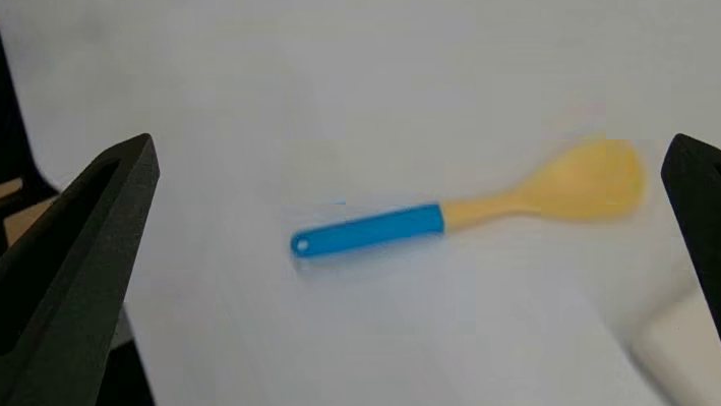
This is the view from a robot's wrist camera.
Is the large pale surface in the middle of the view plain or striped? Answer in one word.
Plain
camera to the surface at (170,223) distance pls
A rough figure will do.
38 centimeters.
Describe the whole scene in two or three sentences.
A utensil with a blue handle and a yellow head lies on a pale, white or grey surface. Dark gripper fingers reach in from the left and right edges of the view. A pale object is partly visible in the lower right corner.
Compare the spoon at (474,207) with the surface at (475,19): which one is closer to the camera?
The spoon at (474,207).
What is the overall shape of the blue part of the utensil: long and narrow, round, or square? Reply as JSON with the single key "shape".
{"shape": "long and narrow"}
